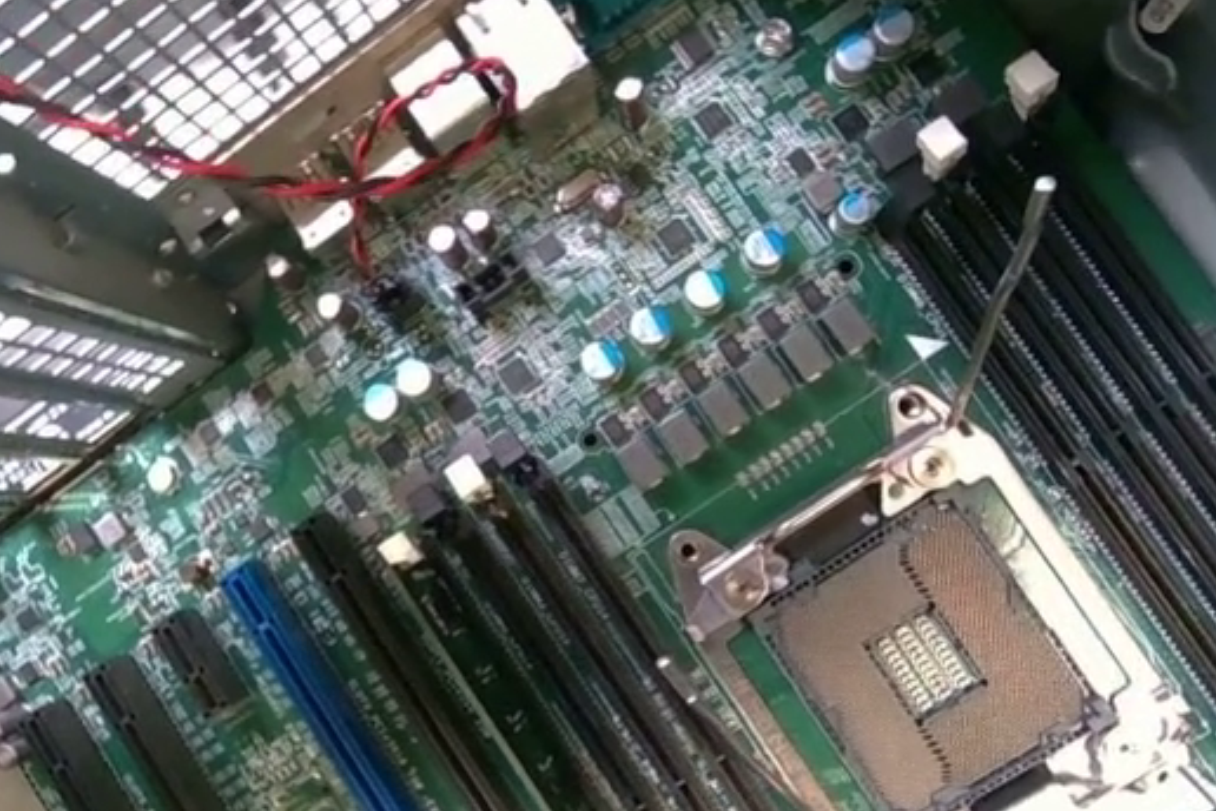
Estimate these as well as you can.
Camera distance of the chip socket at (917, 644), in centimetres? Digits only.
19.9
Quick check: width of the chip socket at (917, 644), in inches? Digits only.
2.0
